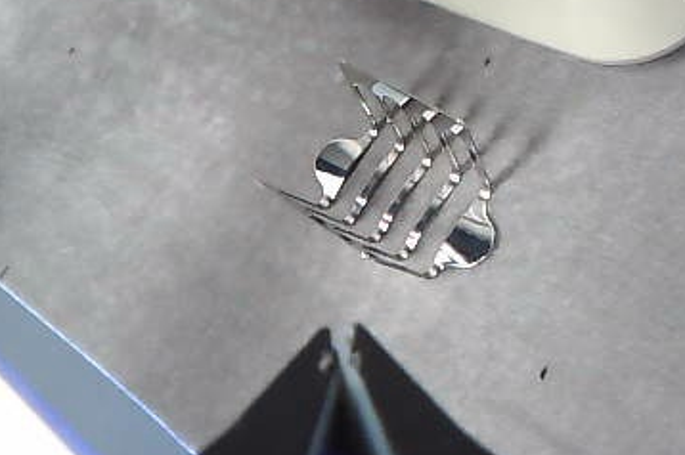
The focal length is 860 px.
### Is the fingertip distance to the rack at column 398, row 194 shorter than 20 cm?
nope

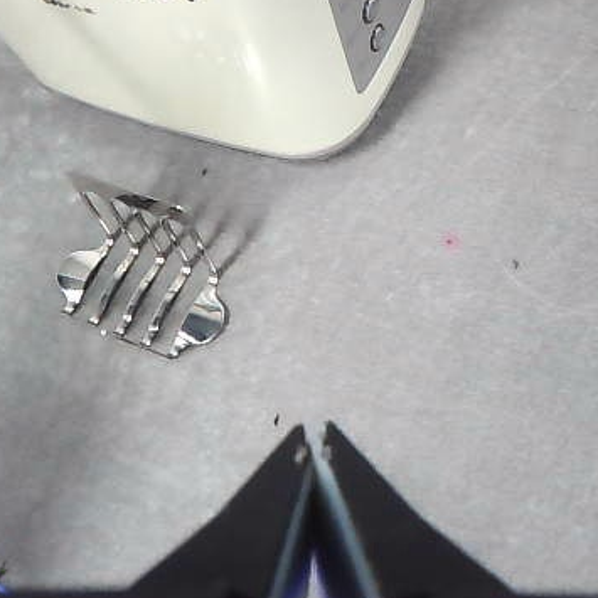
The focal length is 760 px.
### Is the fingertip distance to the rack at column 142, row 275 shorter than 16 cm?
nope

